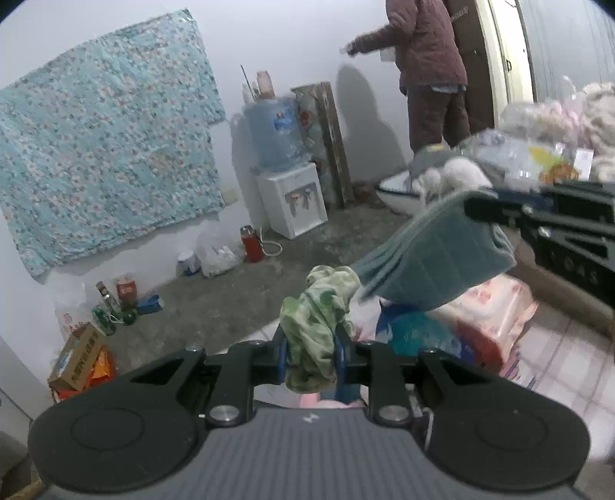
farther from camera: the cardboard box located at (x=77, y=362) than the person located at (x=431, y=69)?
nope
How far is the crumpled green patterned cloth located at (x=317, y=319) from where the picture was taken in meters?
0.126 m
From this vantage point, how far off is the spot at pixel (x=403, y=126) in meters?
1.992 m
